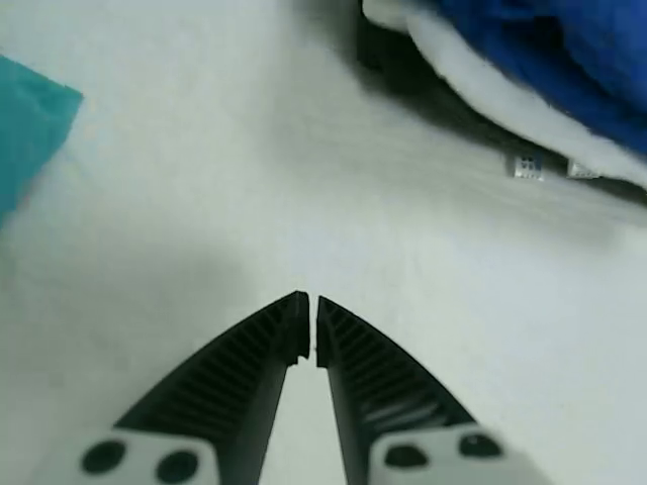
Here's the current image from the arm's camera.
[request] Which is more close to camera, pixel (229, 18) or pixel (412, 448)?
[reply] Pixel (412, 448).
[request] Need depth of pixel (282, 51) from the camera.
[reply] 17.7cm.
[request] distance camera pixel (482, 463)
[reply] 7.3cm.
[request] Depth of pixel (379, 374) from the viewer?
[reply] 9.7cm.
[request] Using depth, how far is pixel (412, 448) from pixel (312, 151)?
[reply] 12.1cm.
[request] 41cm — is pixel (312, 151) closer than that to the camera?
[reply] Yes.
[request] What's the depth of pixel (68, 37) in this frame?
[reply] 15.7cm.
